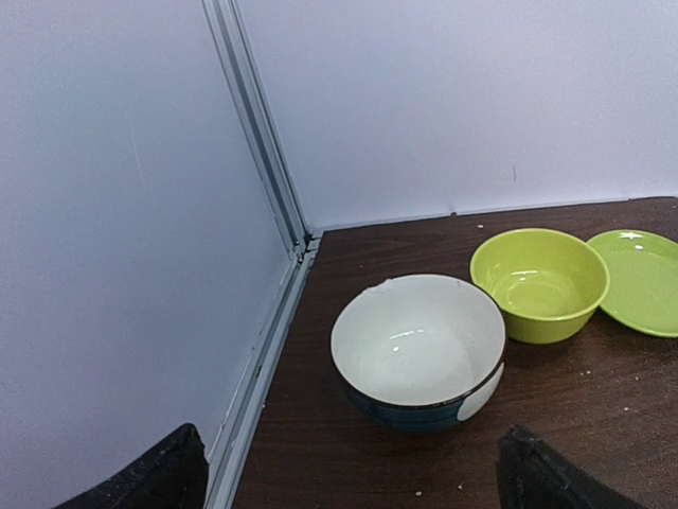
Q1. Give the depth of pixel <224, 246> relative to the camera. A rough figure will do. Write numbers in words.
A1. Fourteen inches

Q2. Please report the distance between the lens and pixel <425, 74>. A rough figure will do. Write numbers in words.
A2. Fifteen inches

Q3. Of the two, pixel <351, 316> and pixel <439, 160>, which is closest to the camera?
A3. Pixel <351, 316>

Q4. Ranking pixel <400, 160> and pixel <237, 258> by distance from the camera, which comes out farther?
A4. Pixel <400, 160>

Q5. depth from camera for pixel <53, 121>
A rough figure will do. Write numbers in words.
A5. Six inches

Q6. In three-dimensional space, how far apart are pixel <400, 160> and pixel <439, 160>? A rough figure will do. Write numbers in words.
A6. Two inches

